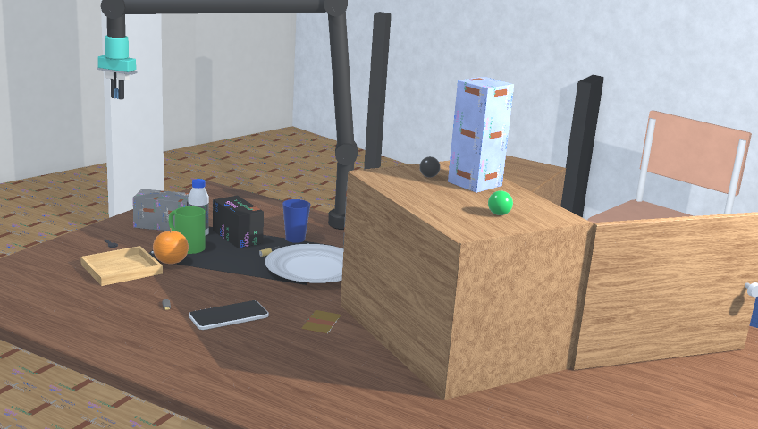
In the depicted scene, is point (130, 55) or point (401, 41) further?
point (401, 41)

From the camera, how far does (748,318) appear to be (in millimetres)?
1767

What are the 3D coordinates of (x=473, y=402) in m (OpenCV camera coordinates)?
(0.159, 0.317, 1.547)

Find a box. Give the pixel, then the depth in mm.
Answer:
[238,221], 2074 mm

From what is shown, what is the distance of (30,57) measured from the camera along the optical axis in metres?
4.848

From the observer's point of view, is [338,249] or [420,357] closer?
[420,357]

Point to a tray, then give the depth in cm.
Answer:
[121, 265], 196.1 cm

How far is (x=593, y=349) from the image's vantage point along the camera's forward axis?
1.667 meters

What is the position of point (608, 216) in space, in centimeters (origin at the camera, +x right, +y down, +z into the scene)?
(92.2, 0.9, 369.0)

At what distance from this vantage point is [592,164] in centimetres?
485.5

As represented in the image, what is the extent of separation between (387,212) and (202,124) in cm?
436.7

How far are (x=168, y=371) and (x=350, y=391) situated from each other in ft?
1.038

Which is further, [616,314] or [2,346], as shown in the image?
[2,346]

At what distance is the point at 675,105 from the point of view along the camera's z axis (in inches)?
175.99

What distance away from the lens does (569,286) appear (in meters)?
1.605

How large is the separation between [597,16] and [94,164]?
115.20 inches

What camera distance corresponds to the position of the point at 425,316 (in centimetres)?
156.5

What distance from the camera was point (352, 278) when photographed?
5.889 feet

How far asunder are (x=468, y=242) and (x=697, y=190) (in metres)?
3.348
